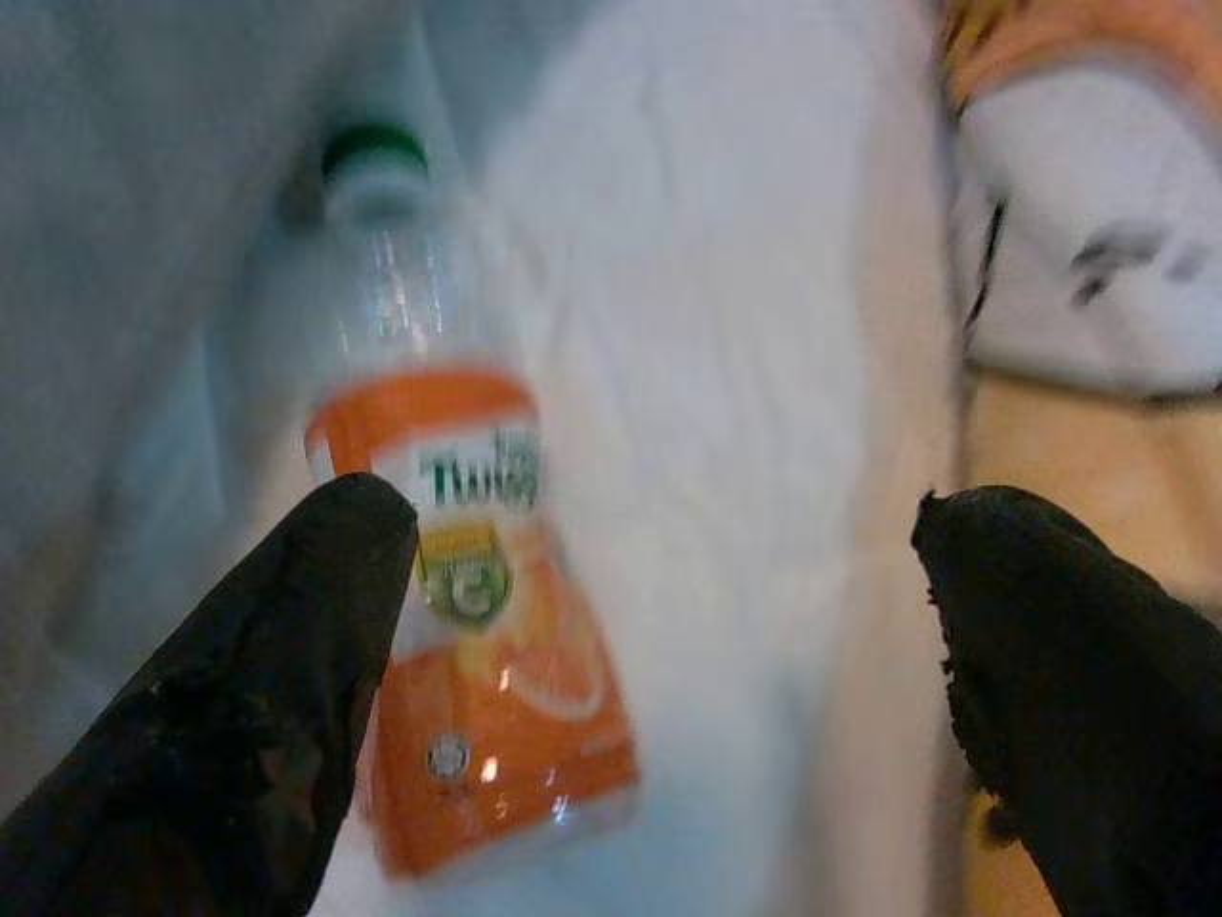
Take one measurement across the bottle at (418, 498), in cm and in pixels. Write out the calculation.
Physical size ≈ 16.9 cm
Edge pixels: (323, 177), (522, 848)
Size in the image = √((522 - 323)² + (848 - 177)²) = 700 px
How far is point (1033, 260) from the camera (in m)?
0.230
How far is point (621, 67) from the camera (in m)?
0.285
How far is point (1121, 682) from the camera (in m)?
0.065
